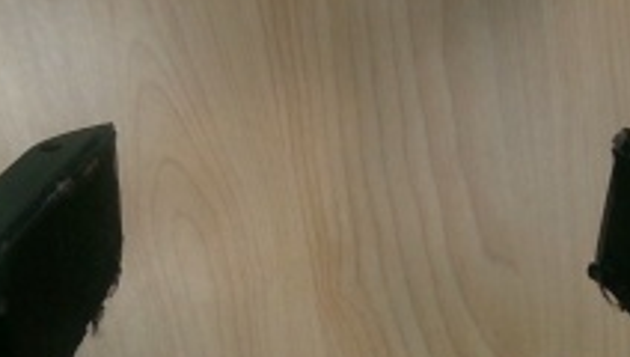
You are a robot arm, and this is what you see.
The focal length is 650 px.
For the log: distance between the surface at (60,84) and the surface at (396,287), in cm?

15.5

Let me know the depth of the surface at (215,37). [cm]

23.3

In this image, is the surface at (396,287) over 10 cm away from the camera?

yes

How far off is the surface at (274,31) from whoever took this picture, in cm?

23.6

So how far away from us is the surface at (60,84) in this picture, in cm?

23.1

